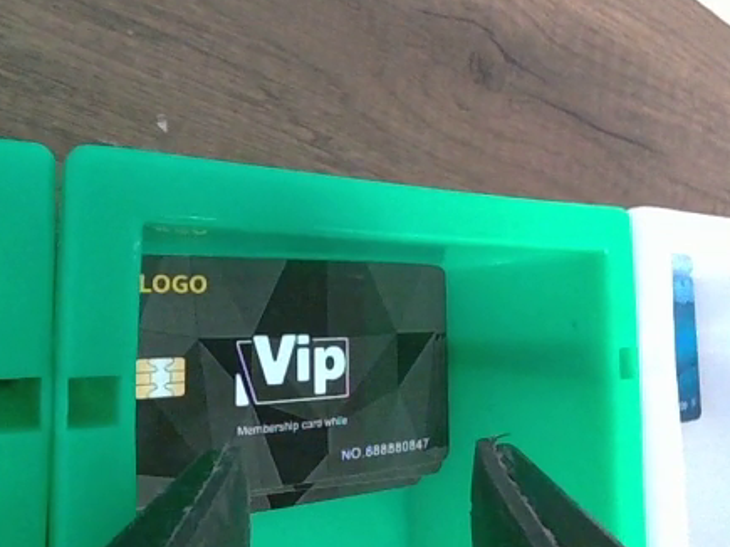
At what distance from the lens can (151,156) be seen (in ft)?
0.306

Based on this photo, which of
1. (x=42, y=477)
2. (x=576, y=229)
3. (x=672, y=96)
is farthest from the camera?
(x=672, y=96)

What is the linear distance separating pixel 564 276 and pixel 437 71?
10.1cm

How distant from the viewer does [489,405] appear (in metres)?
0.175

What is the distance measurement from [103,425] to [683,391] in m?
0.219

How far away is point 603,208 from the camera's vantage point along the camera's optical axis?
14.5cm

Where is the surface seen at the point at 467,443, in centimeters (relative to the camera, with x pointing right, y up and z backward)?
(2.8, -4.6, -18.2)

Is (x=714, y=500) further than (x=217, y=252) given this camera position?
Yes

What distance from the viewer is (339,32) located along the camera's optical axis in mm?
204

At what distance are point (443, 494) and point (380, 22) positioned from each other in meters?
0.148

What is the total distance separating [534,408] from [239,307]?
0.075 metres

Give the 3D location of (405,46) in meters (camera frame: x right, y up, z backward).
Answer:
(0.013, 0.076, -0.217)

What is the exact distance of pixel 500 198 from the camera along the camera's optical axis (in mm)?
129

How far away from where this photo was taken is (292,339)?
16.1 cm

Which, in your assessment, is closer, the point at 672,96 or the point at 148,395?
the point at 148,395

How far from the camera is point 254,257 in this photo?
15.7 cm

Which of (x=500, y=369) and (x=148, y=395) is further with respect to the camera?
(x=500, y=369)

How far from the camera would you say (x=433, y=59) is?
0.223m

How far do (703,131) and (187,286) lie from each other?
0.260 m

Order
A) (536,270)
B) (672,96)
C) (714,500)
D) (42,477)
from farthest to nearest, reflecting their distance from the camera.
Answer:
(672,96) → (714,500) → (536,270) → (42,477)

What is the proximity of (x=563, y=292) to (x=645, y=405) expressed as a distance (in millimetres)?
30

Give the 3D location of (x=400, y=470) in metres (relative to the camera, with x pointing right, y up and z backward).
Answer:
(0.009, -0.053, -0.178)

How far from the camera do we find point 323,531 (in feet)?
0.622
